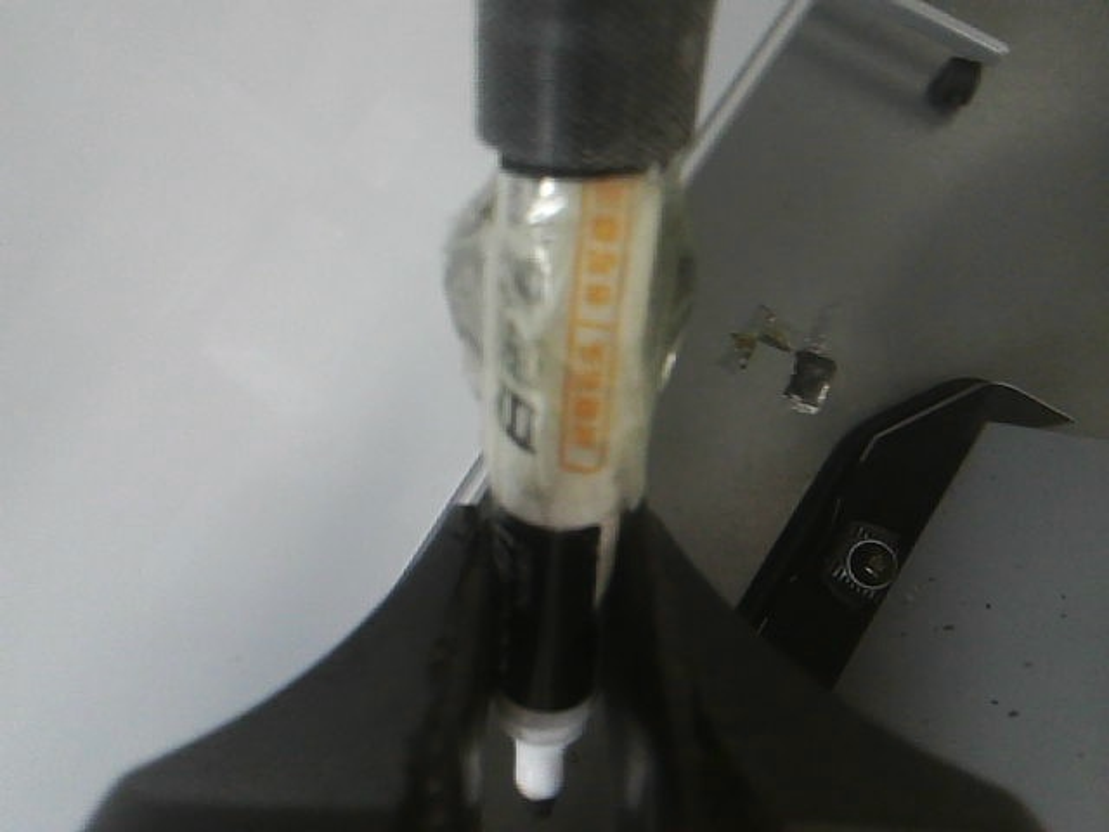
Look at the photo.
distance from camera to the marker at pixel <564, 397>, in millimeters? About 91 mm
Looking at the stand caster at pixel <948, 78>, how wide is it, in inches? About 2.1 in
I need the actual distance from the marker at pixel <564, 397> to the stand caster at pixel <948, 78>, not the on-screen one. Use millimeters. About 1153 mm
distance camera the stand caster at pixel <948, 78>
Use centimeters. About 106.6 cm
